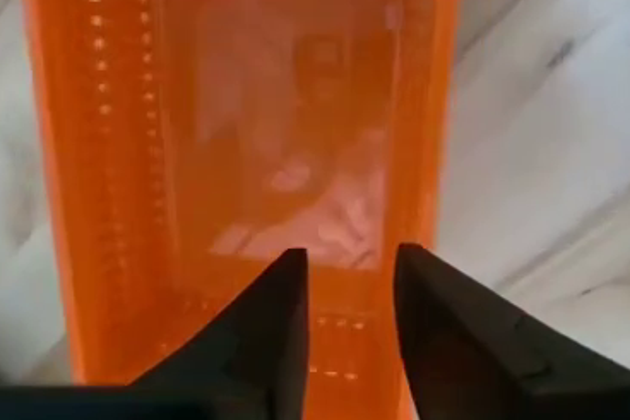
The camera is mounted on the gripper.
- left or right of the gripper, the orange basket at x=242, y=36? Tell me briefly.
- Left!
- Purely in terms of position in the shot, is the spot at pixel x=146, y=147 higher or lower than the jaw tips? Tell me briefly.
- The spot at pixel x=146, y=147 is higher in the shot.
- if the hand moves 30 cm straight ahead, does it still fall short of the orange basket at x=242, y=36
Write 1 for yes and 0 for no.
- 0
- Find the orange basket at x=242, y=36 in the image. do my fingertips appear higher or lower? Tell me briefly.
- The fingertips are lower in the image.
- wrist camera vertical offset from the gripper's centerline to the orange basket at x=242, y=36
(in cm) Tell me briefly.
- Approximately 3.1 cm up.
